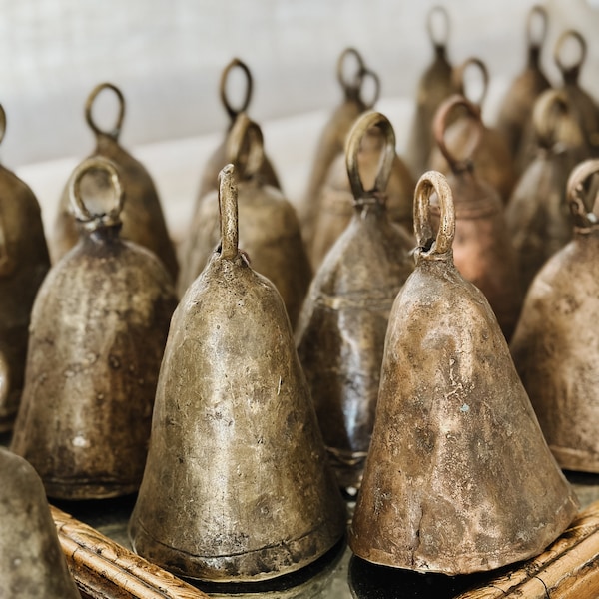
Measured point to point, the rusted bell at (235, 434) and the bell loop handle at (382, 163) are 13.6 centimeters apart.
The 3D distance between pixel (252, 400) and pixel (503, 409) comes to 8.6 centimeters.
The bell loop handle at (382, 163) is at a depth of 64.3 centimeters.
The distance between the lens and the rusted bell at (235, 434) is 56.9 centimeters.
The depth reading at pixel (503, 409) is 56.5 centimeters.
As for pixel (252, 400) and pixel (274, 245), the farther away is pixel (274, 245).
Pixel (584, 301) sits 64.4 centimeters from the camera.
